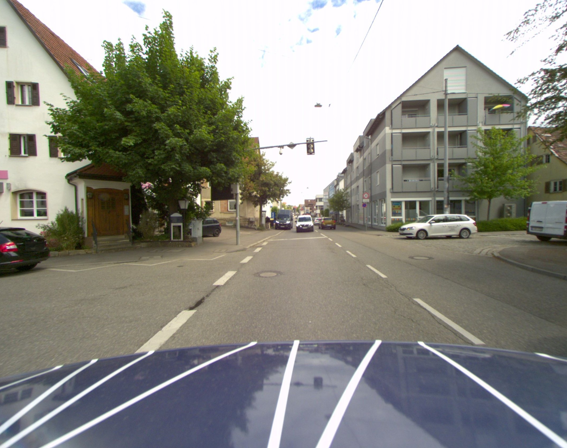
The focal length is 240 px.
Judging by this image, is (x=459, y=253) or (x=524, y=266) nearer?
(x=524, y=266)

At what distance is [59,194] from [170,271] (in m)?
9.06

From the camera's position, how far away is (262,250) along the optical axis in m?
12.7

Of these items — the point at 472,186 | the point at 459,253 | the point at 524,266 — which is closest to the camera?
the point at 524,266

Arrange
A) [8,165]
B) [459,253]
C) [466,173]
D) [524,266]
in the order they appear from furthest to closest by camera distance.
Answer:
1. [466,173]
2. [8,165]
3. [459,253]
4. [524,266]

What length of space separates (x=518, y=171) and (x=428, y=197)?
6.20 metres

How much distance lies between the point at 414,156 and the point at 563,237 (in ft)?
42.7

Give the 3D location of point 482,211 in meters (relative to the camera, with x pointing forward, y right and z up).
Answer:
(20.45, 17.73, 1.15)

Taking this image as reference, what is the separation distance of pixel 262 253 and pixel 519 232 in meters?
18.9

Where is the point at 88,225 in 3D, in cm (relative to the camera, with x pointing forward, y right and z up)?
(1205, -921, -6)

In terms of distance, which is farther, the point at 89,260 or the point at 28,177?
the point at 28,177

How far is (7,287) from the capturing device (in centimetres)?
670

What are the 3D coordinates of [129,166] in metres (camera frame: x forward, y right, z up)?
(9.13, -5.59, 2.10)

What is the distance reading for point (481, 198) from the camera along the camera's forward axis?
17.3m

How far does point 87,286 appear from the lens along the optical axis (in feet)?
21.6

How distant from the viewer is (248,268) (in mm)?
8130

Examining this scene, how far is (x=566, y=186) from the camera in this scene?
17.1 metres

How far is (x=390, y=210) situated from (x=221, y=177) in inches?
655

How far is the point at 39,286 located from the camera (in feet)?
22.0

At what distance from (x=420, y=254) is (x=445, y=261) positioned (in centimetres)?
142

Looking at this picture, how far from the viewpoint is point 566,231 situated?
966cm

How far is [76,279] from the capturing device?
747cm

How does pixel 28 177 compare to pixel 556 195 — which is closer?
pixel 28 177
